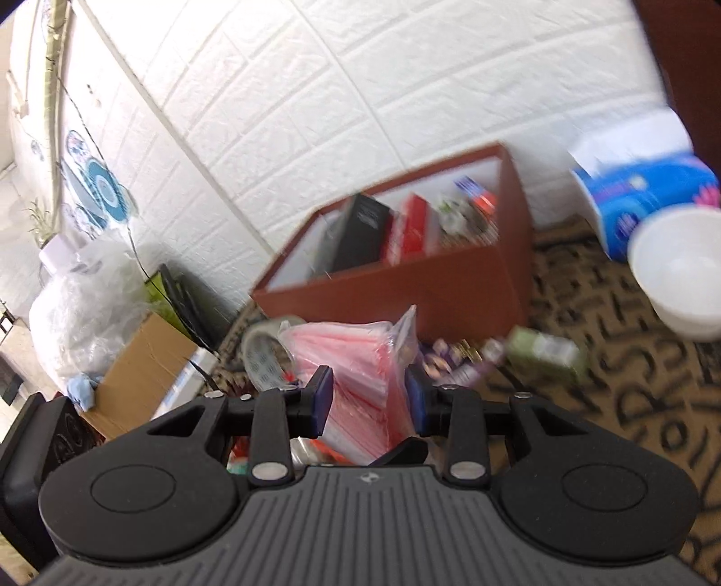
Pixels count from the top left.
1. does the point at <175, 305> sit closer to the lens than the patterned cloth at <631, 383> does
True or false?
false
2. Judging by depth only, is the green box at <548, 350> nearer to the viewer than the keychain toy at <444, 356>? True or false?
true
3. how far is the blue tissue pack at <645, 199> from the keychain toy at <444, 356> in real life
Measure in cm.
21.7
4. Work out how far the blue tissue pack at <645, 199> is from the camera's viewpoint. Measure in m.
0.196
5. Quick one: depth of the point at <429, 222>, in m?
0.307
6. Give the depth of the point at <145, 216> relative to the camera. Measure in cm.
71.0
